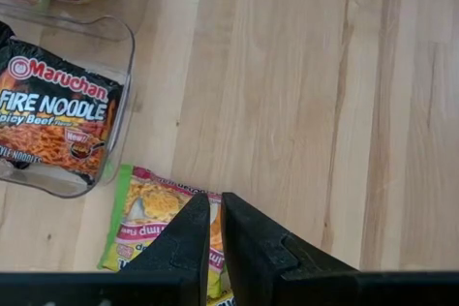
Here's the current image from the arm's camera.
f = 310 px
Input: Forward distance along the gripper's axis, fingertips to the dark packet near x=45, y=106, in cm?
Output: Approximately 21.3 centimeters
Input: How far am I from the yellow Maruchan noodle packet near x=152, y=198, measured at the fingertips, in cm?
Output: Approximately 23.3 centimeters
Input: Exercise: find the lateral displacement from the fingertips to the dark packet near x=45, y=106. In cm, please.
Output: Left: 15.2 centimeters
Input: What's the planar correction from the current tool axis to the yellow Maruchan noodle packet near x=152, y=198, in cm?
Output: Left: 4.7 centimeters, down: 10.3 centimeters
